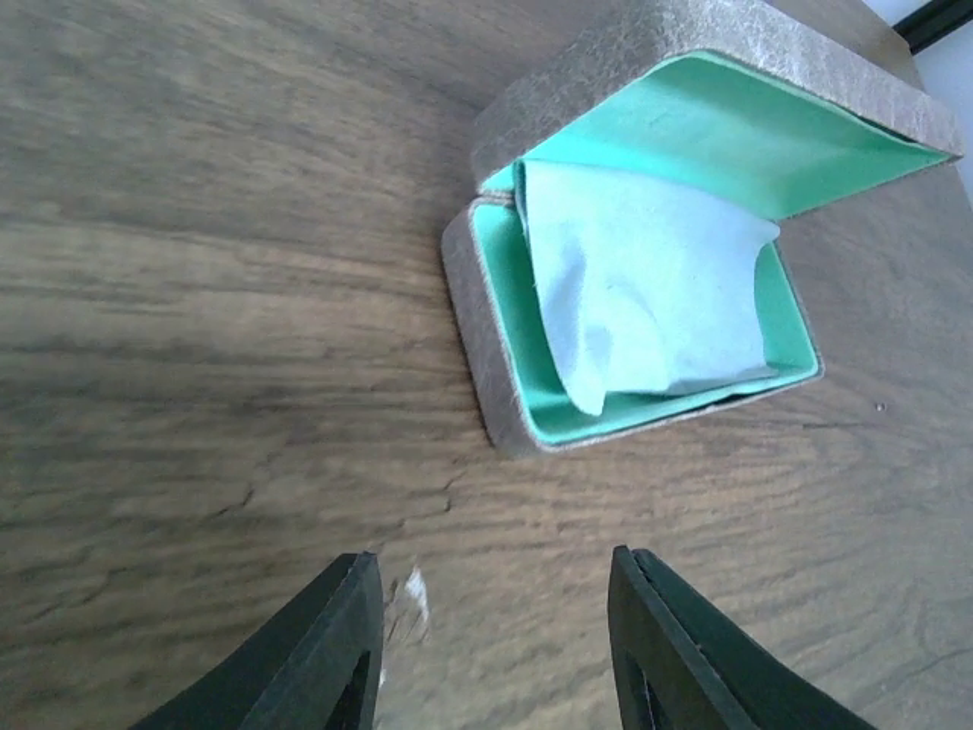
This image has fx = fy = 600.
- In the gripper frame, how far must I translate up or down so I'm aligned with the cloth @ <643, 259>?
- In the wrist view, the vertical jog that puts the tool tip in line with the cloth @ <643, 259> is 0.027 meters up.
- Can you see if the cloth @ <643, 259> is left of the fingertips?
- no
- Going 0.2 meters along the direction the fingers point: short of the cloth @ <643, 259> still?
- no
